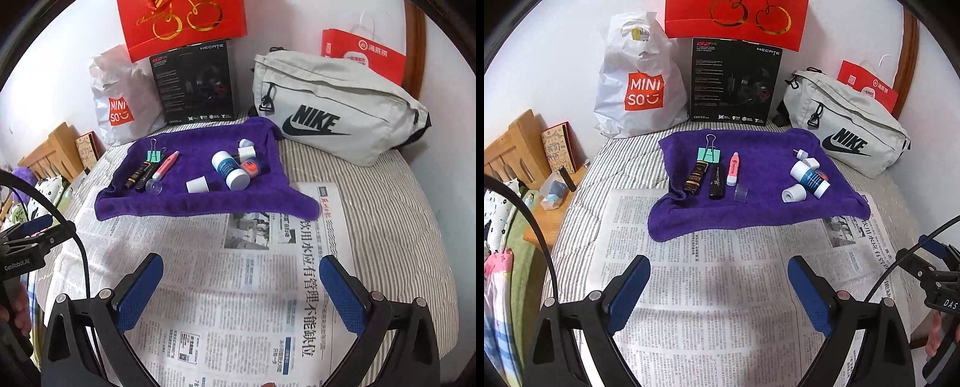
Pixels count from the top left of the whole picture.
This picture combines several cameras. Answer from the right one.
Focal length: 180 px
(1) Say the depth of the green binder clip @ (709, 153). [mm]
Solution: 335 millimetres
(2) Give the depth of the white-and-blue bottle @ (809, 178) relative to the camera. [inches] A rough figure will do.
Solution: 12 inches
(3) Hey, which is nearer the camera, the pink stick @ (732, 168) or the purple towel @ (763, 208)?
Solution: the purple towel
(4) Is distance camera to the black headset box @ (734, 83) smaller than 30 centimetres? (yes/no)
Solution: no
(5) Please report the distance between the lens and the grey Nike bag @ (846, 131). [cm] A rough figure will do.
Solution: 34 centimetres
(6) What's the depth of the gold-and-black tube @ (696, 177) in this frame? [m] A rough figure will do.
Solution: 0.30 metres
